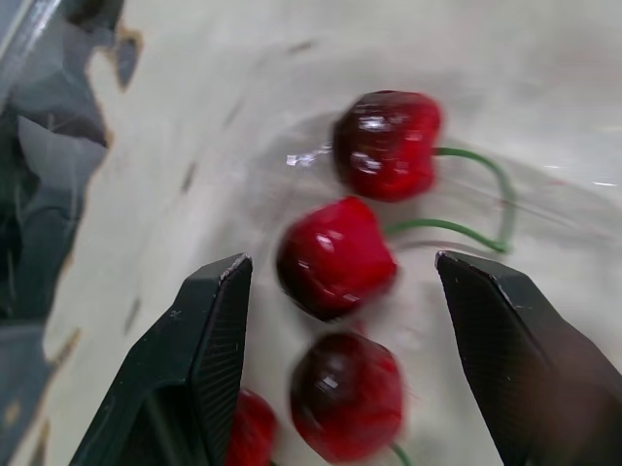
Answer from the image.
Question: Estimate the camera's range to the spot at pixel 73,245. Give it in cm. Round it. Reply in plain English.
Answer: From the viewpoint of this photo, the spot at pixel 73,245 is 12cm away.

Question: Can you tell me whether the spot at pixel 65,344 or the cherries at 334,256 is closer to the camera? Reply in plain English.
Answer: Checking the spot at pixel 65,344 against the cherries at 334,256, the one with less depth is the cherries at 334,256.

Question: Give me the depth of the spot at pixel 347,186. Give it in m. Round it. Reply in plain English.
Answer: The spot at pixel 347,186 has a depth from the camera of 0.11m.

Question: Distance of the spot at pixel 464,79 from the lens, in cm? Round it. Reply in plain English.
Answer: Along the camera's viewing axis, the spot at pixel 464,79 is 12cm out.

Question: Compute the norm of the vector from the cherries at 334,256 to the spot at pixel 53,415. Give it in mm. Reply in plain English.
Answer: The Euclidean distance from the cherries at 334,256 to the spot at pixel 53,415 measures 102mm.

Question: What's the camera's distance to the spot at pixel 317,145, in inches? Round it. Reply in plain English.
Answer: The z-distance from the camera to the spot at pixel 317,145 is 5in.

